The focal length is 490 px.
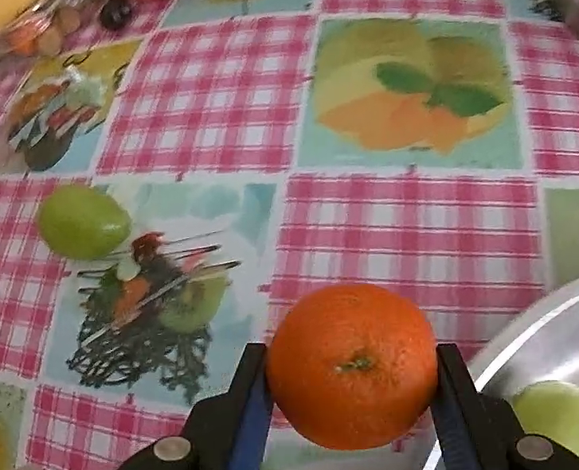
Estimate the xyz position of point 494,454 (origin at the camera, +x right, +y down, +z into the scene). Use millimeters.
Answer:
(35, 39, 74)

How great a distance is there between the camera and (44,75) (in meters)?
0.342

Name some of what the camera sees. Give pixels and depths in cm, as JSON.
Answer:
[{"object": "green fruit", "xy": [558, 416], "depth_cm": 13.9}]

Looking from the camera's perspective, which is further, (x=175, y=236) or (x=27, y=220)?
(x=27, y=220)

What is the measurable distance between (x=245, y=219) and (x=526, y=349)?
14.3 cm

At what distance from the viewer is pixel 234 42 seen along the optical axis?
29.7cm

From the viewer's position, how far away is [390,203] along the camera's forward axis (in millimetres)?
225

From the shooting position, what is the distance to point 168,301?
229mm

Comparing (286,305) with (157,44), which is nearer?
(286,305)

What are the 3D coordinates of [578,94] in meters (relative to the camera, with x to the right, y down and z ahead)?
(0.158, -0.079, 0.227)

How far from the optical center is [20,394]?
0.737ft

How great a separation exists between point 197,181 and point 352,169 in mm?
82

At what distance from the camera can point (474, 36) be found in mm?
261

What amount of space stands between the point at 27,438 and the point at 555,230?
0.926ft

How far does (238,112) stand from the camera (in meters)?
0.269

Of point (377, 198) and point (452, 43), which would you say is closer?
point (377, 198)

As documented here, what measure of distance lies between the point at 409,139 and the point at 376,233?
54 mm

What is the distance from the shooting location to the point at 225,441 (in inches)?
3.26
